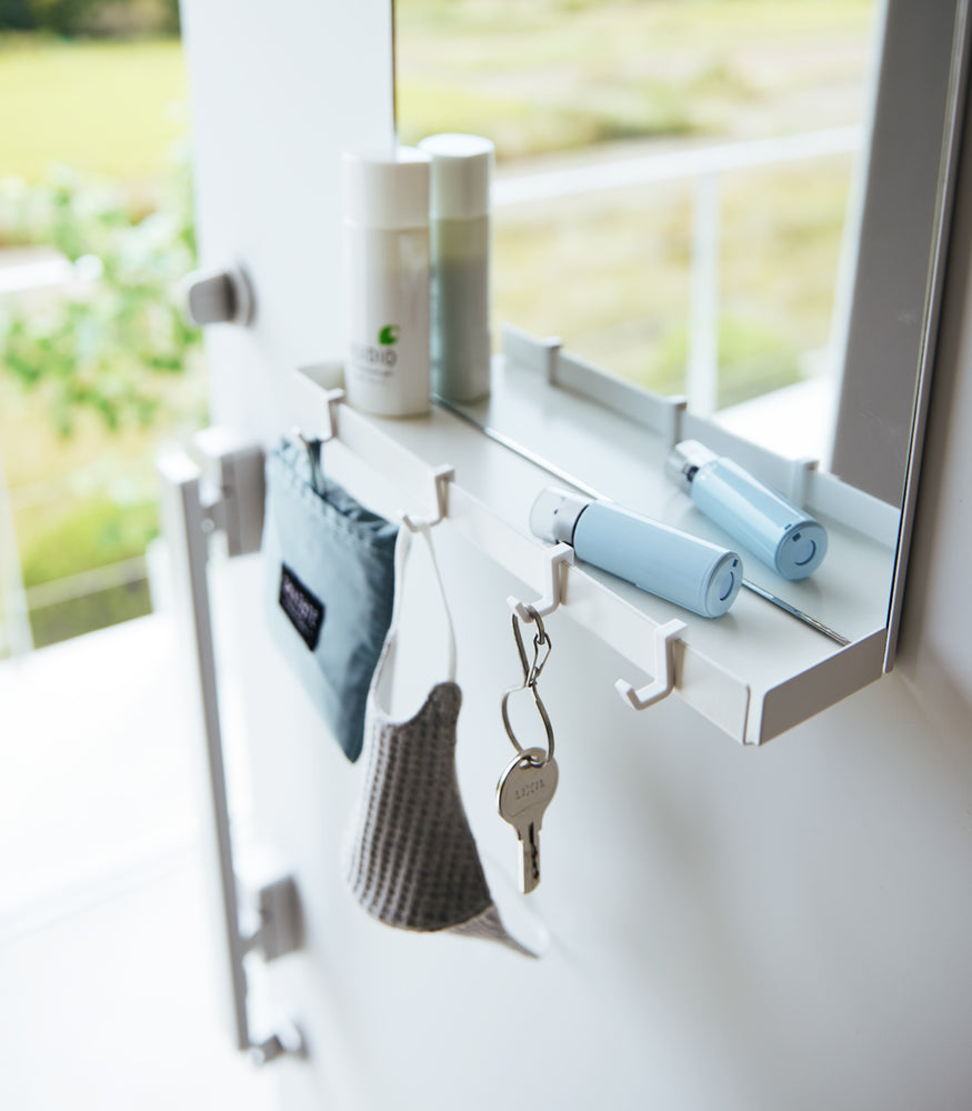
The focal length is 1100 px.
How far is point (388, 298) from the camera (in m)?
0.584
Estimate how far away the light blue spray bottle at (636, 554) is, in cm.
46.2
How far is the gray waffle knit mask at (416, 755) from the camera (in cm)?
64.7
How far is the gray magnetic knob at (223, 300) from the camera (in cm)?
90.1
